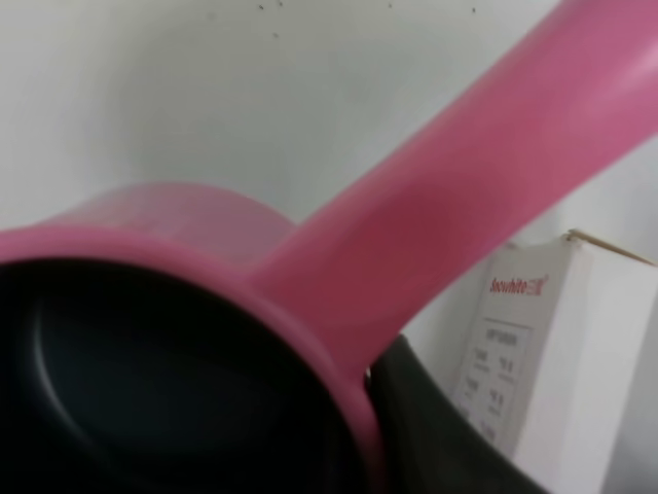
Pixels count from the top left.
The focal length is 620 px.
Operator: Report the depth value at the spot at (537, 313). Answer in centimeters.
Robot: The depth is 19.4 cm.
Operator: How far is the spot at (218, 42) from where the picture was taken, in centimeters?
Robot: That's 24.5 cm.
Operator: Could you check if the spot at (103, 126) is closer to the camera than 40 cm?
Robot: yes
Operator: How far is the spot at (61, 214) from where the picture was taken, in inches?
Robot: About 8.9 in.
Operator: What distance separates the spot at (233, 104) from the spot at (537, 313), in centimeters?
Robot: Best guess: 13.5 cm.
